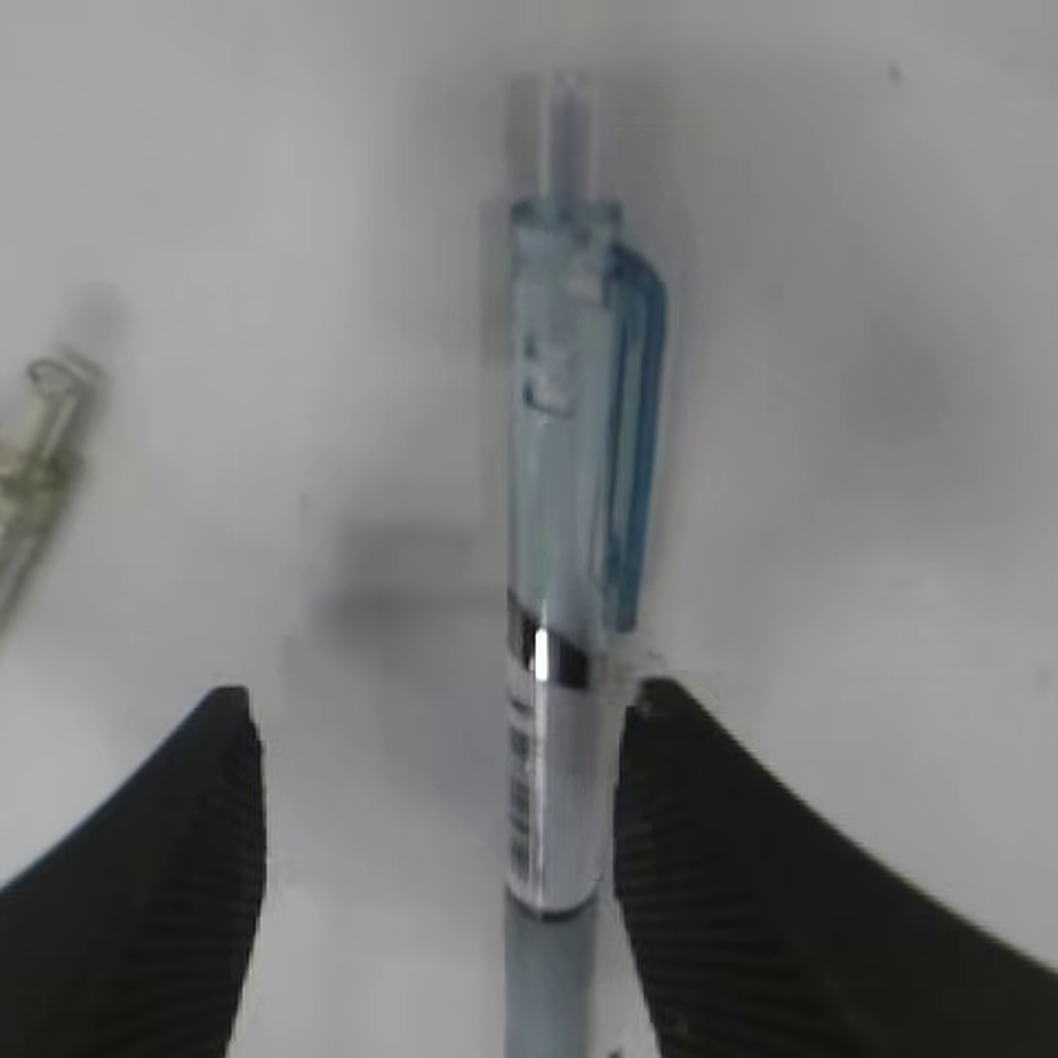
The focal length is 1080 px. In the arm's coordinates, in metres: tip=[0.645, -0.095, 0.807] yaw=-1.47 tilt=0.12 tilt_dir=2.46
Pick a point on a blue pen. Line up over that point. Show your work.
Blue pen: at (556, 640)
Where the gripper would land: (441, 647)
Offset right in the image ≈ 0.013 m
Offset up in the image ≈ 0.009 m
Image right, in the arm's axes = (cos(yaw), sin(yaw)) = (cos(-1.47), sin(-1.47)) = (0.101, -0.995)
Image up, in the arm's axes = (-sin(yaw), cos(yaw)) = (0.995, 0.101)
Move = offset right × image right + offset up × image up = 0.013 × (0.101, -0.995) + 0.009 × (0.995, 0.101) = (0.010, -0.012) m
New position = tip + move = (0.645, -0.095) + (0.010, -0.012) = (0.655, -0.107) m
Length of the move = √(0.010² + (-0.012)²) = 0.016 m
Already lined up (within 0.02 m)? 0.016 < 0.02, so yes
